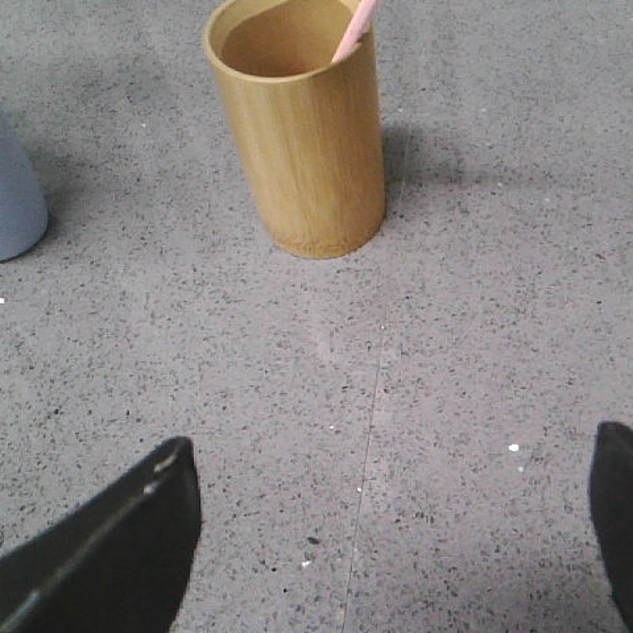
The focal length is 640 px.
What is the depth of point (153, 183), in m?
0.437
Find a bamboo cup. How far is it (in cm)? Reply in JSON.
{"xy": [302, 111], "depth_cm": 29.4}
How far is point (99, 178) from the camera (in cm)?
44.2
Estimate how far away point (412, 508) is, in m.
0.305
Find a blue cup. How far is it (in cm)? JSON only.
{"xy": [8, 203], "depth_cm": 37.1}
